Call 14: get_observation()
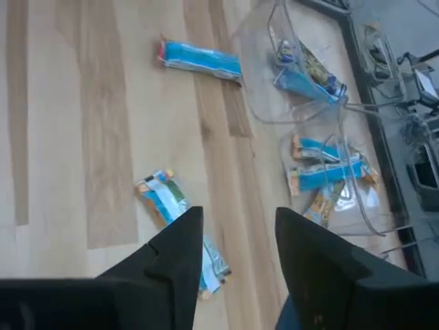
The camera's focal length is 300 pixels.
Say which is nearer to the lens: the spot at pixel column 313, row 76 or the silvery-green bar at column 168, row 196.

The silvery-green bar at column 168, row 196

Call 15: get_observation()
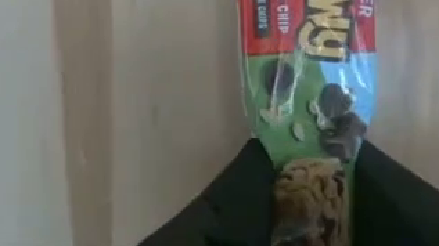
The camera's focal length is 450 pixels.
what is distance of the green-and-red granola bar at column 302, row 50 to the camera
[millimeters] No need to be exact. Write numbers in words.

Eighty-nine millimetres

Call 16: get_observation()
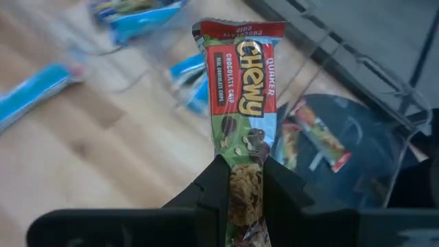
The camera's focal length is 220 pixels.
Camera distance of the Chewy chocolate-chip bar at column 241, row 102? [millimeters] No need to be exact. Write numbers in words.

Ninety-four millimetres

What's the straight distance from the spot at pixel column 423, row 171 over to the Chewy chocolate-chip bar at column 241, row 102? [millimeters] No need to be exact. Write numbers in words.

Three hundred sixty millimetres

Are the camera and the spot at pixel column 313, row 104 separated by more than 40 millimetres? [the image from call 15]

Yes

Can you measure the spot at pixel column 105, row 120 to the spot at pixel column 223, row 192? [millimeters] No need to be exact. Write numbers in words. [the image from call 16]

Two hundred eighty millimetres

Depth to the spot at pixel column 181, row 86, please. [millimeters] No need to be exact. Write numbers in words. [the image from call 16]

Three hundred forty-two millimetres

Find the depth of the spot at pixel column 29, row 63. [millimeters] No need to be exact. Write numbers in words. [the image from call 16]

Three hundred millimetres

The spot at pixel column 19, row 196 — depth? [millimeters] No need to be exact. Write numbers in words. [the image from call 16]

Two hundred forty-nine millimetres

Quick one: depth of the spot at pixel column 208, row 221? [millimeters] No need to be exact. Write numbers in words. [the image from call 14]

Three hundred thirty millimetres

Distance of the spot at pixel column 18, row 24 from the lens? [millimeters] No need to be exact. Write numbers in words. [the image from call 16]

Three hundred thirteen millimetres

